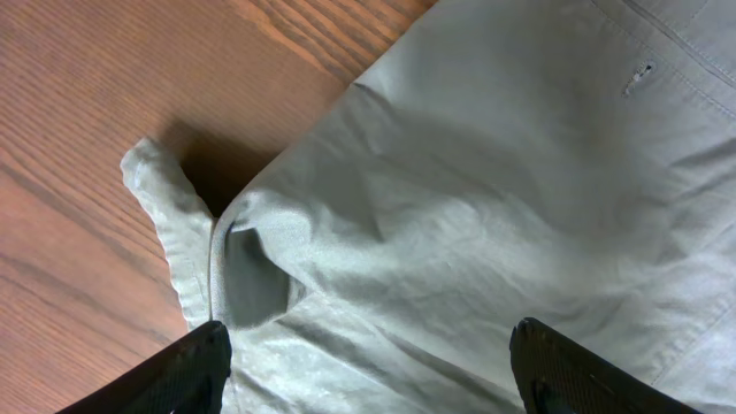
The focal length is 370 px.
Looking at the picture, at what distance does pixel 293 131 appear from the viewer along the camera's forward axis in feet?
0.81

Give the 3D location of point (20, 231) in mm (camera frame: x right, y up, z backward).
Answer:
(-268, -19, -283)

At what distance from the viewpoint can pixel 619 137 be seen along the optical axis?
0.23 meters

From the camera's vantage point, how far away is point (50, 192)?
0.900 ft

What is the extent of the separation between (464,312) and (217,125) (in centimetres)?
21.1

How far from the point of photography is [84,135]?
0.26 metres

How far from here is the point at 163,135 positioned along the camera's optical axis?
0.26 m

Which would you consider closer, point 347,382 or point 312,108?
point 312,108

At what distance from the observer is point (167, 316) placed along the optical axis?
0.28 metres

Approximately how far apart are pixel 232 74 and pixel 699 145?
0.30 m

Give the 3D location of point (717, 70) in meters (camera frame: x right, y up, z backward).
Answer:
(0.204, 0.080, -0.218)

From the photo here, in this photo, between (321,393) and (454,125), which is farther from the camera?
(321,393)

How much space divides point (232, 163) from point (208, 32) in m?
0.09

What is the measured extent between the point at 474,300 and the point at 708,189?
160 mm

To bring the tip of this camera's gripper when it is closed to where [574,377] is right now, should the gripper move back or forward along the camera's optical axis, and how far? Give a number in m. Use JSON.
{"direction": "back", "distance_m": 0.029}

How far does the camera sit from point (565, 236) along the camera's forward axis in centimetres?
24.3

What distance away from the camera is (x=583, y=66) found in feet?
0.73

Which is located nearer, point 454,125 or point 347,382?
point 454,125

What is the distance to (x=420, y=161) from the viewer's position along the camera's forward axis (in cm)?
23.8

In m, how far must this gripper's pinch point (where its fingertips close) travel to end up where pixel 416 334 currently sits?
0.18

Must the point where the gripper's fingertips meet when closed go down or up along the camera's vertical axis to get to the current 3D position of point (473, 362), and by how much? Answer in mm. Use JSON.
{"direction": "down", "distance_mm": 77}

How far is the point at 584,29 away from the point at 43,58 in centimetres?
35.6

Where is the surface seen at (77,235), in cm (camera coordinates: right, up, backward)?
(-22.1, -2.1, -27.9)

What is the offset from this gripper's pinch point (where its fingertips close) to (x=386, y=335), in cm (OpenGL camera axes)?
(1.3, -5.8, -17.2)

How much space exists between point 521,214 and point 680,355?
147 millimetres
